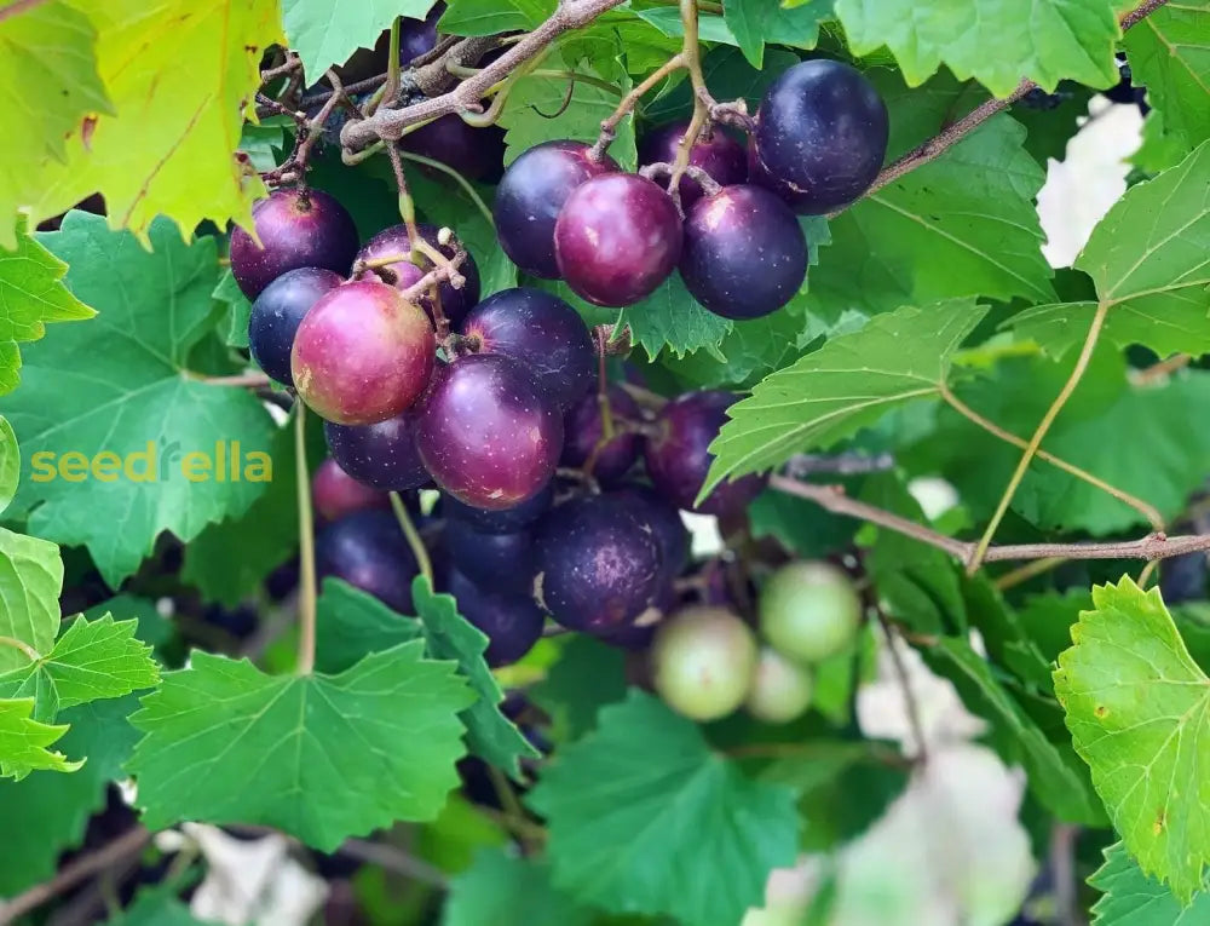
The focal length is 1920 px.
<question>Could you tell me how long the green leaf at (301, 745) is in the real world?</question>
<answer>6.4 centimeters</answer>
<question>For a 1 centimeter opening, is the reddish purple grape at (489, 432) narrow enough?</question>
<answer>No</answer>
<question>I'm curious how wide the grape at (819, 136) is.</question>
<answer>2.4 centimeters</answer>
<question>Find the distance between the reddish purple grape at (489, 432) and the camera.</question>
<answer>29.7 centimeters</answer>
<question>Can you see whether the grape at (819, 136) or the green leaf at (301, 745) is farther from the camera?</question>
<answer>The green leaf</answer>
